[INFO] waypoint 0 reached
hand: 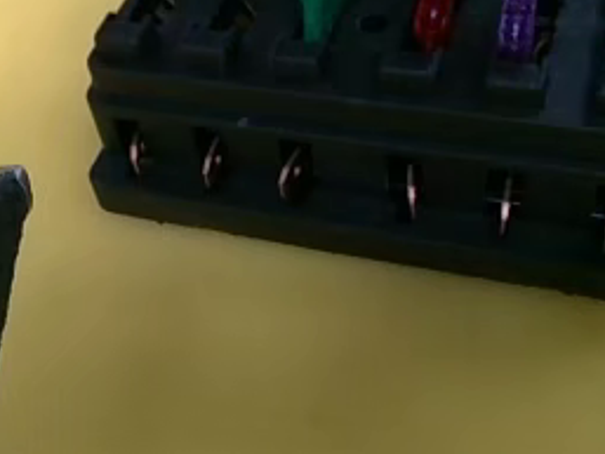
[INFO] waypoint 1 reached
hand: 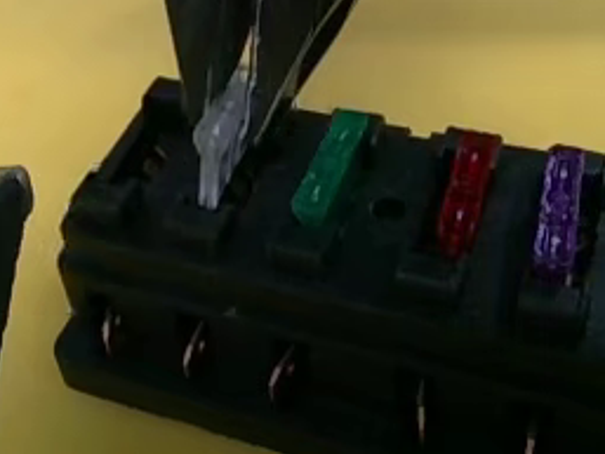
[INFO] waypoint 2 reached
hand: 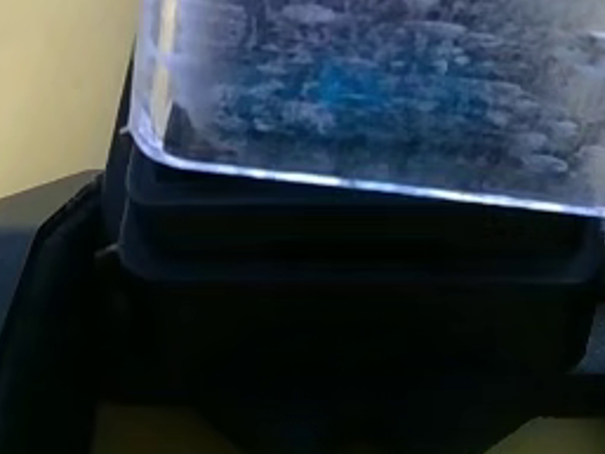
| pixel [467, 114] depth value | 0.062m |
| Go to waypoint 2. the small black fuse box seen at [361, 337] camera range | 0.074m |
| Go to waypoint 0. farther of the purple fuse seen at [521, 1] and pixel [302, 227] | Pixel [302, 227] |
